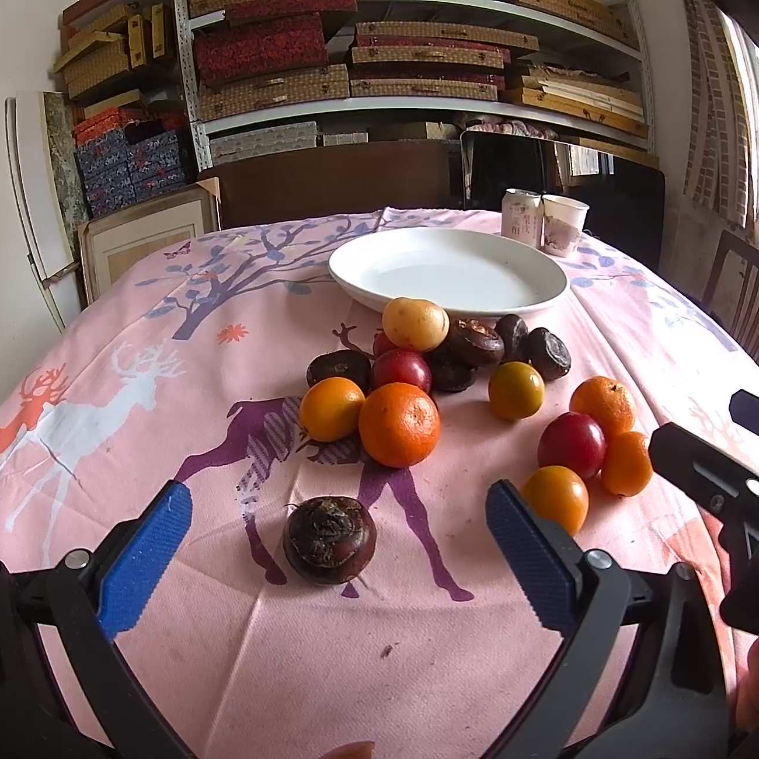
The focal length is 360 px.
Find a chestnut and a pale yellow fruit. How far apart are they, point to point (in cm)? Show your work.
Chestnut: pixel (474, 341), depth ~ 21.9 cm
Pale yellow fruit: pixel (415, 325), depth ~ 21.8 cm
Difference in the image plane ~ 4.0 cm
Depth difference = 21.9 - 21.8 = 0.1 cm
Distance = sqrt(difference in the image plane**2 + depth difference**2) = sqrt(4.0**2 + 0.1**2) = 4.0 cm
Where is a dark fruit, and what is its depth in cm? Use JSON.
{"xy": [331, 531], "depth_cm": 14.3}
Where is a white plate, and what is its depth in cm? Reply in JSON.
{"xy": [470, 272], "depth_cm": 38.9}
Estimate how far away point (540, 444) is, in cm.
17.2
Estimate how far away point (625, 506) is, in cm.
14.5
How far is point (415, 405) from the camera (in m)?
0.184
